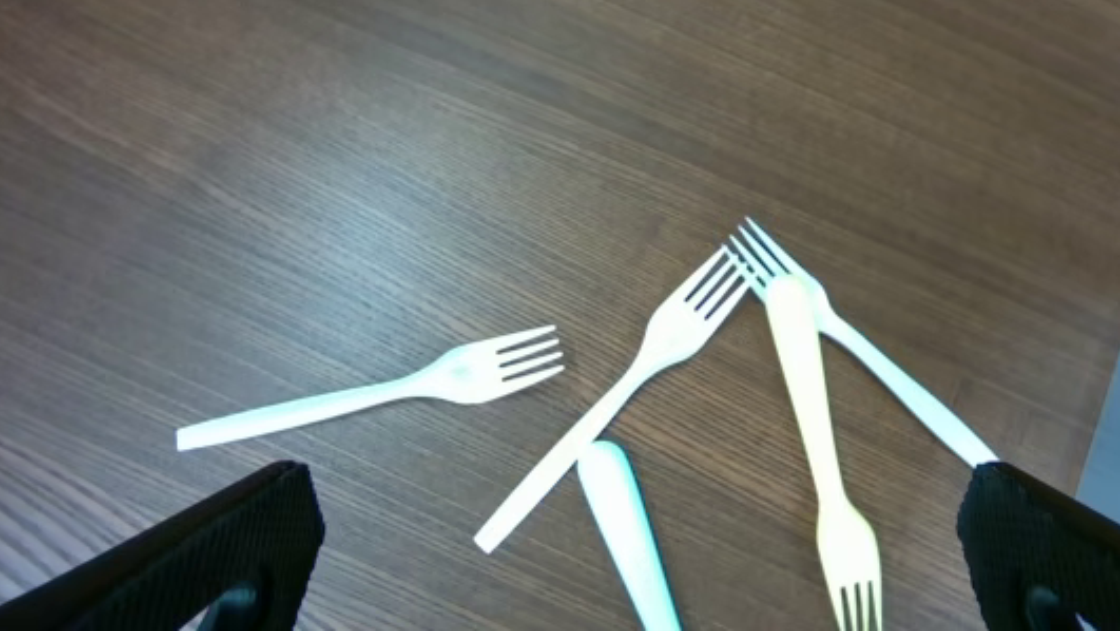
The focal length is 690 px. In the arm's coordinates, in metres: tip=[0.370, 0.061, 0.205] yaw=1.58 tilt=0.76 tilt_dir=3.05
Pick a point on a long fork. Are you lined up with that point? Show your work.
Long fork: at (694, 311)
Spot straight below the gripper: (597, 471)
Gap right in the picture ≈ 0.045 m
Gap up in the picture ≈ 0.074 m
Picture right, in the arm's axes = (cos(yaw), sin(yaw)) = (cos(1.58), sin(1.58)) = (-0.009, 1.000)
Picture up, in the arm's axes = (-sin(yaw), cos(yaw)) = (-1.000, -0.009)
Move = gap right × picture right + gap up × picture up = 0.045 × (-0.009, 1.000) + 0.074 × (-1.000, -0.009) = (-0.074, 0.044) m
Goal = tip + move = (0.370, 0.061) + (-0.074, 0.044) = (0.296, 0.105) m
Distance to move = √((-0.074)² + 0.044²) = 0.086 m
Lined up (within 0.02 m)? 0.086 ≥ 0.02, so no
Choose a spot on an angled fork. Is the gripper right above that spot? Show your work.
Angled fork: at (488, 368)
Spot straight below the gripper: (597, 471)
Gap right in the picture ≈ -0.051 m
Gap up in the picture ≈ 0.044 m
Picture right, in the arm's axes = (cos(yaw), sin(yaw)) = (cos(1.58), sin(1.58)) = (-0.009, 1.000)
Picture up, in the arm's axes = (-sin(yaw), cos(yaw)) = (-1.000, -0.009)
Move = gap right × picture right + gap up × picture up = -0.051 × (-0.009, 1.000) + 0.044 × (-1.000, -0.009) = (-0.044, -0.051) m
Goal = tip + move = (0.370, 0.061) + (-0.044, -0.051) = (0.326, 0.010) m
Distance to move = √((-0.044)² + (-0.051)²) = 0.067 m
Lined up (within 0.02 m)? 0.067 ≥ 0.02, so no
